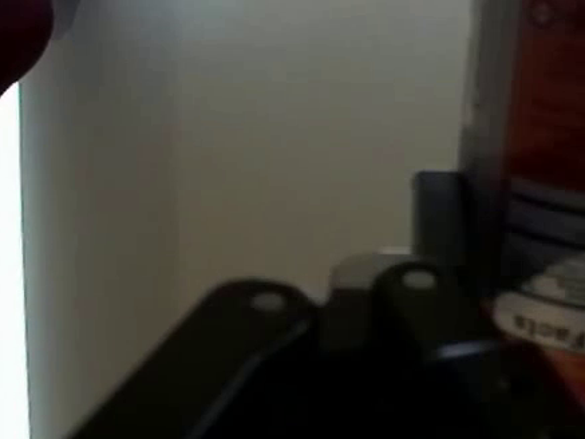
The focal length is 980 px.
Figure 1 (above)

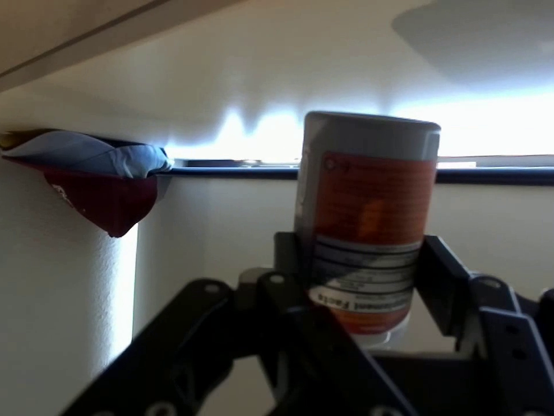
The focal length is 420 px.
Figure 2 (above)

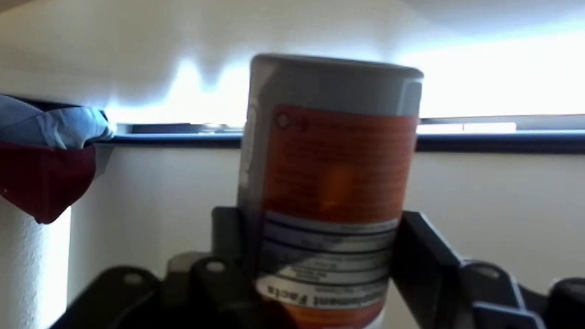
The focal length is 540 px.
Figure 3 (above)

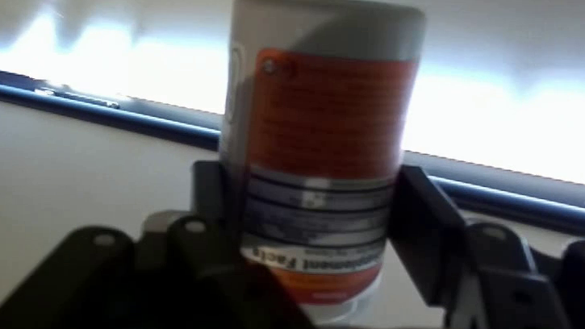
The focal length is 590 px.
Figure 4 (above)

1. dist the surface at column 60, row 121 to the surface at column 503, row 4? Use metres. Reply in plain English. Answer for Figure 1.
0.825m
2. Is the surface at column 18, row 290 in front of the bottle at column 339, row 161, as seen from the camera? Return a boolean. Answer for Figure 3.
False
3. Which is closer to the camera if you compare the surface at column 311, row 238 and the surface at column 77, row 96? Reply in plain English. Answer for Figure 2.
That's the surface at column 311, row 238.
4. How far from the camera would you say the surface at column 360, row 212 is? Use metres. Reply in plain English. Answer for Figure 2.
Looks like 0.143m.
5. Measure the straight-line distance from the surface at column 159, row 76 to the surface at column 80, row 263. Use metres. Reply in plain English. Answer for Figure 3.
Approximately 0.545m.
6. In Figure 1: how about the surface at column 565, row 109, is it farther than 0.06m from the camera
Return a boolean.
True
